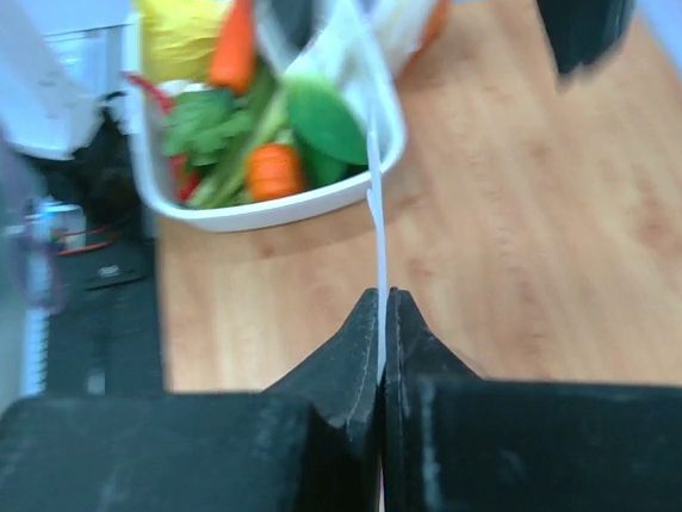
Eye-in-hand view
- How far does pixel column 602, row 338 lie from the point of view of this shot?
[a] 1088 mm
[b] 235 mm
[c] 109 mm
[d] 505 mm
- [d] 505 mm
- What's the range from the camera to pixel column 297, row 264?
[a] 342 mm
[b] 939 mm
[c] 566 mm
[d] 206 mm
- [c] 566 mm
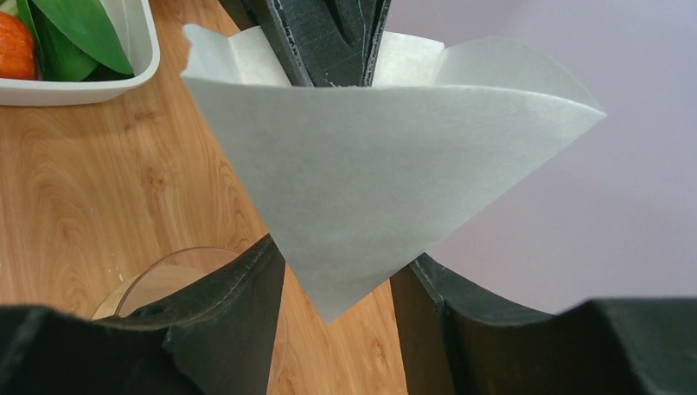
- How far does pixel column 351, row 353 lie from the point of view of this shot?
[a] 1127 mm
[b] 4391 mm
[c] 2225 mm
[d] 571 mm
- [d] 571 mm
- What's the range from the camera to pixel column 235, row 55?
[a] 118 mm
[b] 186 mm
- [a] 118 mm
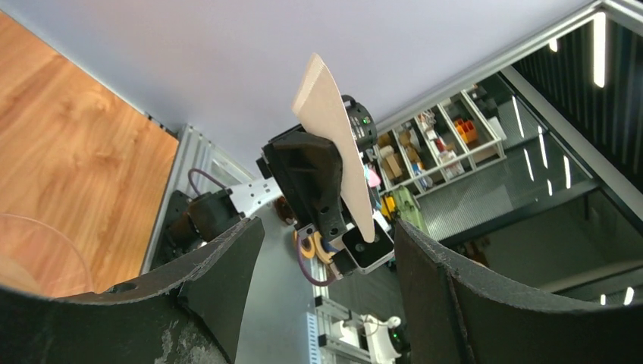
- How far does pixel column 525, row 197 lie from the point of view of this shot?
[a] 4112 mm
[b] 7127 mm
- [a] 4112 mm
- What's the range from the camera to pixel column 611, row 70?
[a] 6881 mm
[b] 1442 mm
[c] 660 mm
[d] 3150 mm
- [d] 3150 mm
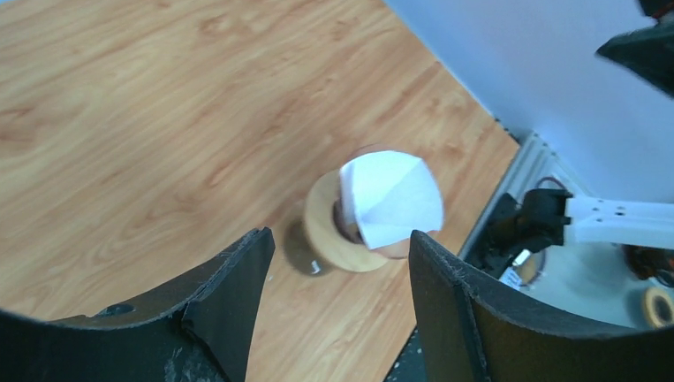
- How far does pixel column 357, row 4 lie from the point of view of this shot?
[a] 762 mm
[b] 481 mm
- [a] 762 mm
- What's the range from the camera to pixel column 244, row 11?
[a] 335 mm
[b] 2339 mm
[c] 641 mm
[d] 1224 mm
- [c] 641 mm
